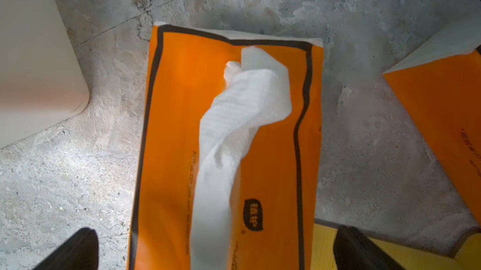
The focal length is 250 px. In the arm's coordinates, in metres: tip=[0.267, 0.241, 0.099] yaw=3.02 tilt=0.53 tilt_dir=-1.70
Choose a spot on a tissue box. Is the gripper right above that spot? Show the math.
Tissue box: pixel (474, 86)
Where the gripper would land: (213, 178)
Gap right in the picture ≈ 0.135 m
Gap up in the picture ≈ 0.062 m
Picture right, in the arm's axes = (cos(yaw), sin(yaw)) = (cos(3.02), sin(3.02)) = (-0.993, 0.121)
Picture up, in the arm's axes = (-sin(yaw), cos(yaw)) = (-0.121, -0.993)
Move = gap right × picture right + gap up × picture up = 0.135 × (-0.993, 0.121) + 0.062 × (-0.121, -0.993) = (-0.142, -0.045) m
Goal = tip + move = (0.267, 0.241) + (-0.142, -0.045) = (0.125, 0.196) m
Distance to move = √((-0.142)² + (-0.045)²) = 0.149 m
Lined up (within 0.02 m)? 0.149 ≥ 0.02, so no
